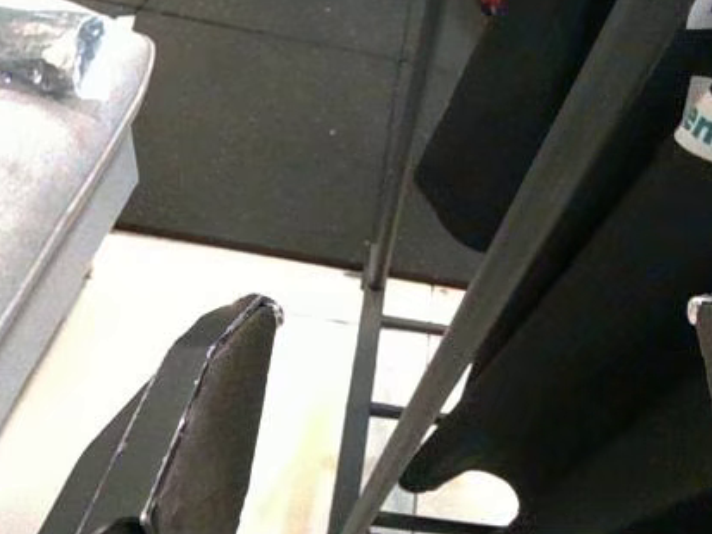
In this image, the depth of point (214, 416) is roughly 9 centimetres.
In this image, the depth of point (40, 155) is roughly 57 centimetres.
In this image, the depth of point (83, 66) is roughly 62 centimetres.
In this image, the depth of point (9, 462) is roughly 77 centimetres.
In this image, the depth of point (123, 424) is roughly 8 centimetres.
